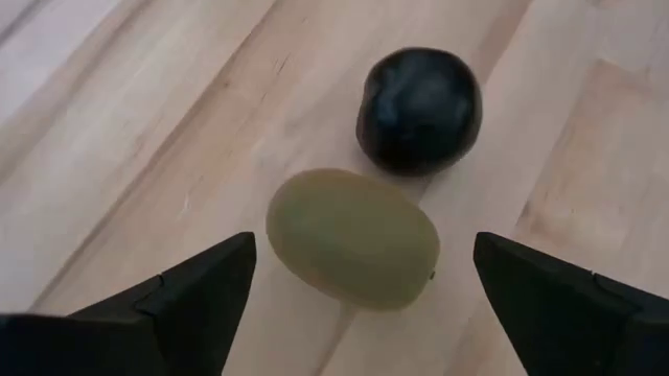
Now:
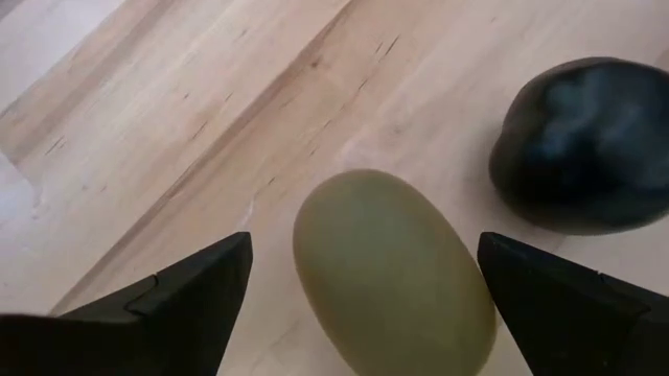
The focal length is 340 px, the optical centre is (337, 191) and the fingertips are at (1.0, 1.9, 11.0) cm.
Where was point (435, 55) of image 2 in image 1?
[318, 64]
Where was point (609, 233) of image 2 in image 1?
[446, 167]
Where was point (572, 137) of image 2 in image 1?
[393, 102]
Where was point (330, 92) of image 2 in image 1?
[240, 104]
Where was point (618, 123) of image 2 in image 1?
[421, 88]
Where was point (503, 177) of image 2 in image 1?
[365, 141]
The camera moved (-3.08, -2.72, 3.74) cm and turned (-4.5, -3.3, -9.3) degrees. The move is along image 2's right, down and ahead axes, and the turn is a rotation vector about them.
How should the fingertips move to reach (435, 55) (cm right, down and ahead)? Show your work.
Same point in image 1: (318, 64)
Lens distortion: small
Without the rotation = (318, 64) rotated by (4.5, 3.3, 9.3) degrees = (361, 33)
Disparity in x = 361 - 435 = -74 px
Pixels from centre = 361 - 337 = 24 px
Depth = (focal length × move right - pixels from centre × move ahead) / disparity = (340 × (-3.08) - 24 × 3.74) / (-74) = (-1047.2 - 89.76) / (-74) = -1136.96 / (-74) = 15.4 cm
Right of the camera = (x - centre x) × depth / focal length = (435 - 337) × 15.4 / 340 = 4.4 cm
Down from the camera = (y - centre y) × depth / focal length = (55 - 191) × 15.4 / 340 = -6.2 cm
From the fingertips = (right, down, depth) - fingertips = (4.4, -6.2, 15.4) - (1.0, 1.9, 11.0) = (3.4, -8.1, 4.4) cm
If I closed now, would that point be between the fingertips? no
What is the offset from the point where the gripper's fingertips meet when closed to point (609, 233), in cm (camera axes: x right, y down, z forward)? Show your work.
Same point in image 1: (446, 167)
Lens distortion: small
Without the rotation = (446, 167) rotated by (4.5, 3.3, 9.3) degrees = (474, 159)
Disparity in x = 474 - 609 = -135 px
Pixels from centre = 474 - 337 = 137 px
Depth = (focal length × move right - pixels from centre × move ahead) / disparity = (340 × (-3.08) - 137 × 3.74) / (-135) = (-1047.2 - 512.38) / (-135) = -1559.58 / (-135) = 11.6 cm
Right of the camera = (x - centre x) × depth / focal length = (609 - 337) × 11.6 / 340 = 9.3 cm
Down from the camera = (y - centre y) × depth / focal length = (233 - 191) × 11.6 / 340 = 1.4 cm
From the fingertips = (right, down, depth) - fingertips = (9.3, 1.4, 11.6) - (1.0, 1.9, 11.0) = (8.3, -0.5, 0.6) cm
If I closed now, would that point be between the fingertips? no
